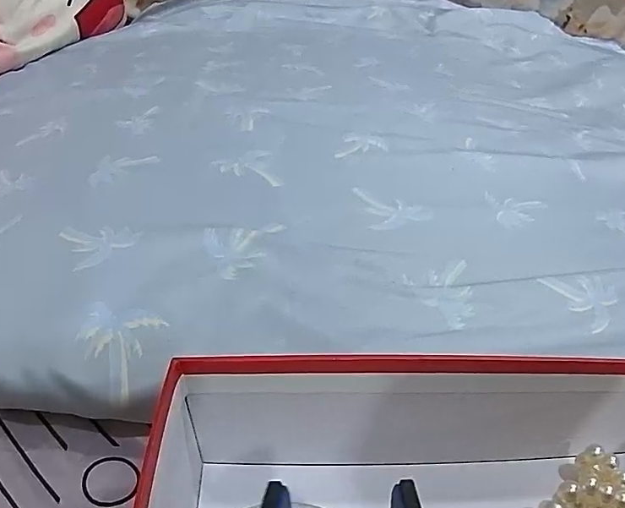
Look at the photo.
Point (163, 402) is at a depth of 16 centimeters.
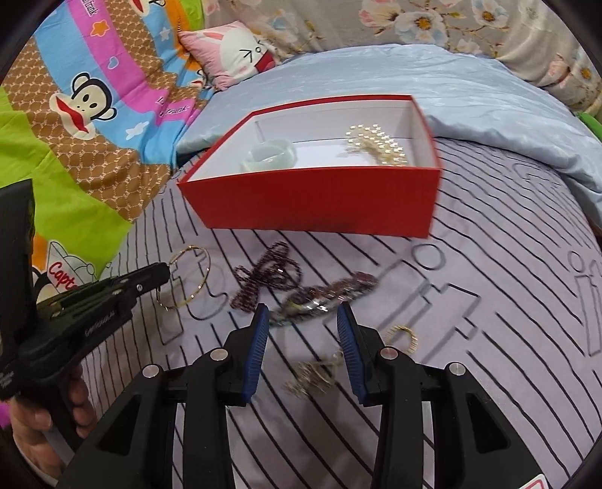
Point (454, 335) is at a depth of 12 centimeters.
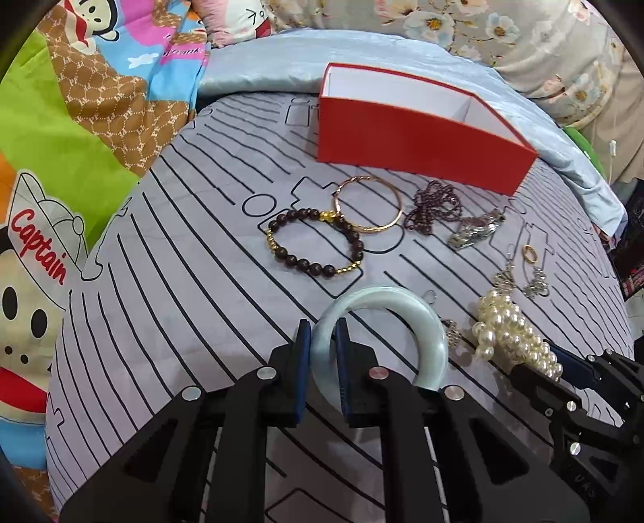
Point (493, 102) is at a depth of 37 centimeters.
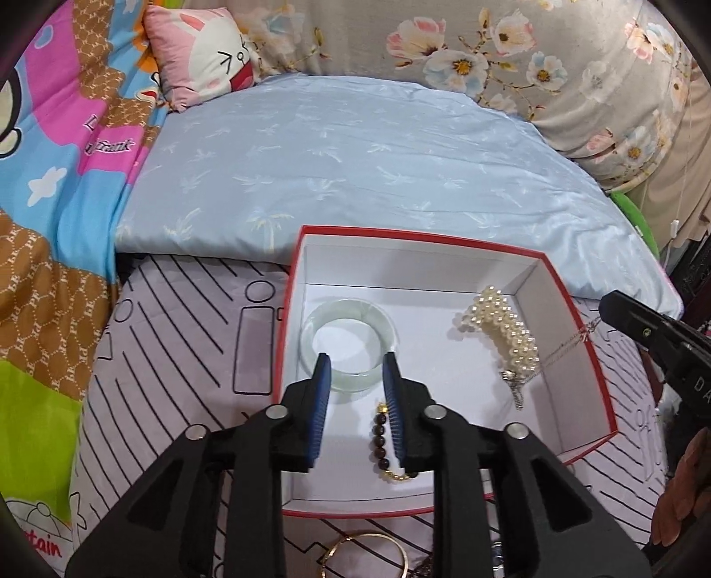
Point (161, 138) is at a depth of 34 centimeters.
